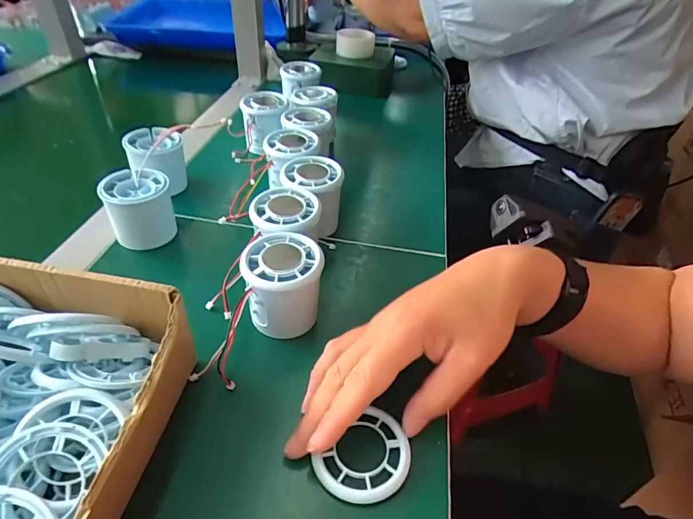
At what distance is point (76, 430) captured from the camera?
0.705 feet

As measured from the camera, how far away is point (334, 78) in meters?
0.729

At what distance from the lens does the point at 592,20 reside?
0.562m

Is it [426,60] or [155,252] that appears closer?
[155,252]

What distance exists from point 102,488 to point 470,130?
1360mm

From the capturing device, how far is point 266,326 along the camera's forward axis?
1.034ft

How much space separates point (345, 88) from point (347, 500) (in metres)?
0.672

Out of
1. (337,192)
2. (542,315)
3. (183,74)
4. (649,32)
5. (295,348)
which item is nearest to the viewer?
(542,315)

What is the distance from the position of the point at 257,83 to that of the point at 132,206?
0.434 metres

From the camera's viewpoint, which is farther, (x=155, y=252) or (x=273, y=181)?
(x=273, y=181)

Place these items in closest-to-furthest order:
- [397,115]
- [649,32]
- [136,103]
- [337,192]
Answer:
[337,192] < [649,32] < [397,115] < [136,103]

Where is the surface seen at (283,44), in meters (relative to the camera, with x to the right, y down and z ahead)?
(-0.104, -0.356, 0.719)

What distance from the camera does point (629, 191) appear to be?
2.127ft

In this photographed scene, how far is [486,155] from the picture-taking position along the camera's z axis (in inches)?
29.11

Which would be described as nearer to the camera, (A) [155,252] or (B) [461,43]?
(A) [155,252]

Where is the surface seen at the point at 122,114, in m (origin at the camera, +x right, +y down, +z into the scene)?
(-0.524, -0.338, 1.014)

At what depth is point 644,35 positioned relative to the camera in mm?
571

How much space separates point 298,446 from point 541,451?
0.829 m

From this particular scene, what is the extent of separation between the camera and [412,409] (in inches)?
10.38

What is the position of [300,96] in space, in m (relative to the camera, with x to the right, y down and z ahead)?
(-0.056, -0.199, 0.530)

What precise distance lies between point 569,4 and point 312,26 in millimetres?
549

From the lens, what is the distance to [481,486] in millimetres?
480

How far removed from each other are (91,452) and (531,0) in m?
0.646
